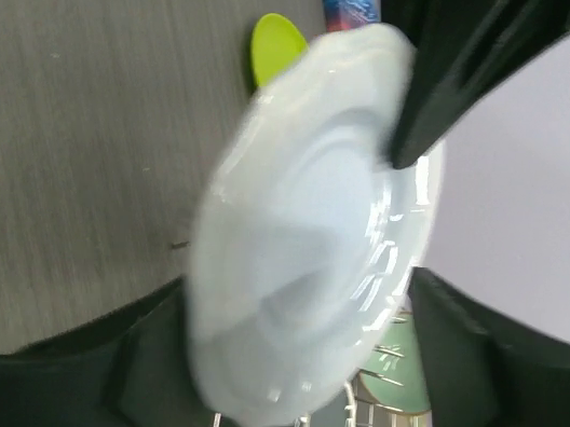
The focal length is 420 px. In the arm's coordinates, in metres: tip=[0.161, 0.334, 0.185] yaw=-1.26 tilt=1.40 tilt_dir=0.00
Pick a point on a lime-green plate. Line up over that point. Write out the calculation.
Lime-green plate: pixel (279, 43)
Spot straight below the gripper: (307, 275)
Offset right in the picture ≈ 0.185 m (measured in the arm's xy plane; from this camera angle, the point appears left of the landing spot)
Offset up in the picture ≈ 0.322 m
Picture right, in the arm's axes = (cos(yaw), sin(yaw)) = (cos(-1.26), sin(-1.26)) = (0.306, -0.952)
Picture up, in the arm's axes = (-sin(yaw), cos(yaw)) = (0.952, 0.306)
Move = offset right * picture right + offset up * picture up = 0.185 * (0.306, -0.952) + 0.322 * (0.952, 0.306) = (0.363, -0.078) m
Goal = tip + move = (0.161, 0.334) + (0.363, -0.078) = (0.524, 0.256) m
Length of the move = sqrt(0.363^2 + (-0.078)^2) = 0.371 m
Lined up before moving (within 0.02 m)? 0.371 >= 0.02, so no
